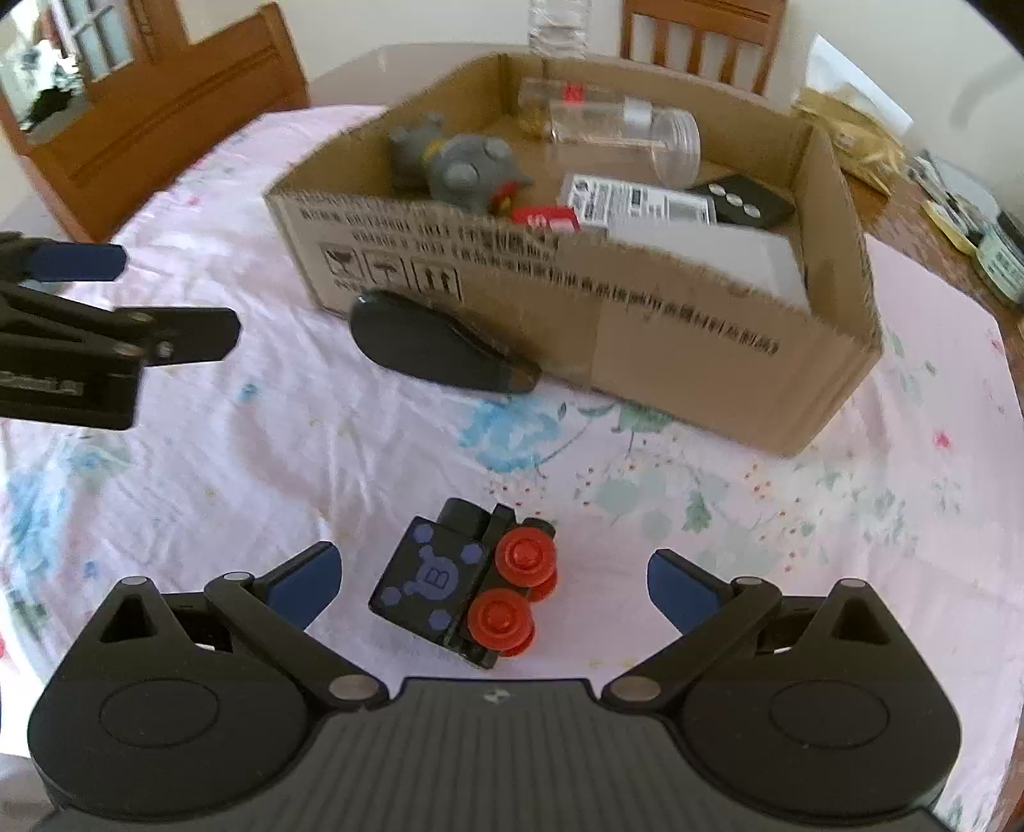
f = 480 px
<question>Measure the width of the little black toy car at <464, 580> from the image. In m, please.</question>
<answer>Around 0.045 m across.</answer>
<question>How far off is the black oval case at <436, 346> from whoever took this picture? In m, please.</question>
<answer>The camera is 0.189 m from the black oval case at <436, 346>.</answer>
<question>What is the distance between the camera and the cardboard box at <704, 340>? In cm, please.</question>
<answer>The depth is 14.6 cm.</answer>
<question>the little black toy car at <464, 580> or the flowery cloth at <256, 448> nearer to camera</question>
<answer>It looks like the little black toy car is nearer.</answer>
